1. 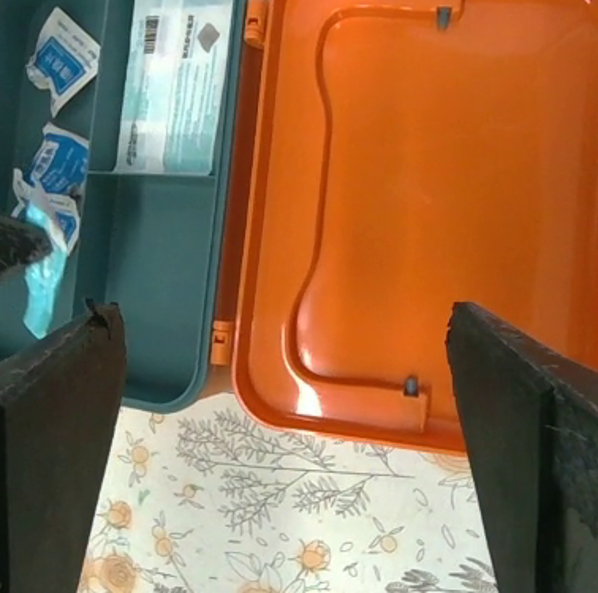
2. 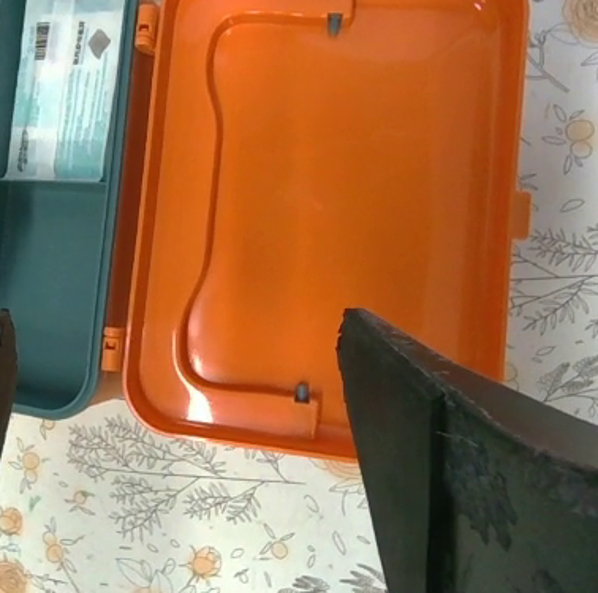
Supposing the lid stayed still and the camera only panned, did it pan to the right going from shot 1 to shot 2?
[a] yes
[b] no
a

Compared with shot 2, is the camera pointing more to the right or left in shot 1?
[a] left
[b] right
a

